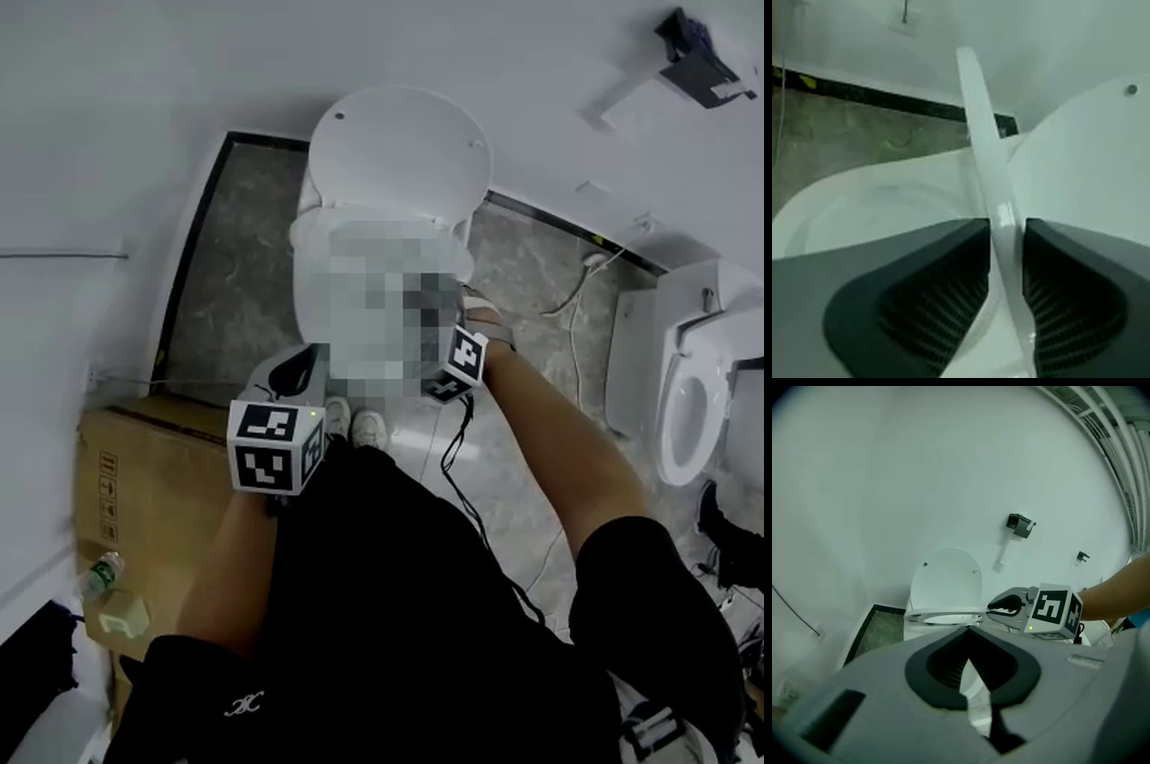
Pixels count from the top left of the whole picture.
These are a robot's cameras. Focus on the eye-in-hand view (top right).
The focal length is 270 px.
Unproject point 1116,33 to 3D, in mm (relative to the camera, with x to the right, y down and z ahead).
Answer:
(474, -453, 626)

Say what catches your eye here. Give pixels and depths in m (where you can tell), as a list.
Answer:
- white ceramic bowl [843, 206]: 0.500 m
- thin white plastic toilet seat [987, 162]

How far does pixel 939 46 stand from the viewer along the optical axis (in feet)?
2.66

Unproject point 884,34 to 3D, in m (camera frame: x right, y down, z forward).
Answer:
(-0.260, -0.465, 0.750)

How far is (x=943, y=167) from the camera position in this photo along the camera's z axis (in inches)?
20.65

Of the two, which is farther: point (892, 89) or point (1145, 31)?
point (892, 89)

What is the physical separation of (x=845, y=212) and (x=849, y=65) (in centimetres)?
59.7

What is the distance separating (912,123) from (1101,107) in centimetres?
81.8

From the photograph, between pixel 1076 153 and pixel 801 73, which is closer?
pixel 1076 153

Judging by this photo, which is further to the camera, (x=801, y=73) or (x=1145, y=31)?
(x=801, y=73)

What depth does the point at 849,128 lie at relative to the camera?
0.94 metres

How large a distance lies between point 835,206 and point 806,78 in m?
0.64

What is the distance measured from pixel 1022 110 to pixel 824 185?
2.906 feet

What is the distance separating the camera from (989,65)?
0.90m

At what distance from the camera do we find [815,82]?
880 mm

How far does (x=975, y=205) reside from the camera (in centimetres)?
50.5

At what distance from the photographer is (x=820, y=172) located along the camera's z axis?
0.84 m

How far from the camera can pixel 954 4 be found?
26.31 inches
